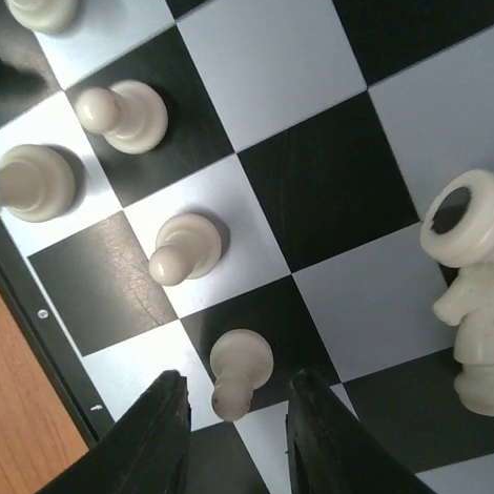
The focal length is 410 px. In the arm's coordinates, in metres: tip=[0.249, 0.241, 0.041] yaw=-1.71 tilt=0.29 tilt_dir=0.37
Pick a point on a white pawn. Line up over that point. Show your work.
White pawn: at (240, 358)
Where the gripper would land: (237, 391)
Error right in the picture ~ 0.000 m
Error up in the picture ~ 0.007 m
Picture right, in the arm's axes = (cos(yaw), sin(yaw)) = (cos(-1.71), sin(-1.71)) = (-0.139, -0.990)
Picture up, in the arm's axes = (-sin(yaw), cos(yaw)) = (0.990, -0.139)
Move = error right * picture right + error up * picture up = 0.000 * (-0.139, -0.990) + 0.007 * (0.990, -0.139) = (0.007, -0.001) m
New position = tip + move = (0.249, 0.241) + (0.007, -0.001) = (0.256, 0.240) m
Distance to move = sqrt(0.007**2 + (-0.001)**2) = 0.007 m
Lined up before the move (within 0.02 m)? 0.007 < 0.02, so yes
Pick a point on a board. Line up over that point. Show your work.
Board: at (327, 111)
Where the gripper would land: (237, 391)
Error right in the picture ~ 0.018 m
Error up in the picture ~ 0.062 m
Picture right, in the arm's axes = (cos(yaw), sin(yaw)) = (cos(-1.71), sin(-1.71)) = (-0.139, -0.990)
Picture up, in the arm's axes = (-sin(yaw), cos(yaw)) = (0.990, -0.139)
Move = error right * picture right + error up * picture up = 0.018 * (-0.139, -0.990) + 0.062 * (0.990, -0.139) = (0.059, -0.026) m
New position = tip + move = (0.249, 0.241) + (0.059, -0.026) = (0.308, 0.215) m
Distance to move = sqrt(0.059**2 + (-0.026)**2) = 0.064 m
Lined up before the move (within 0.02 m)? 0.064 >= 0.02, so no
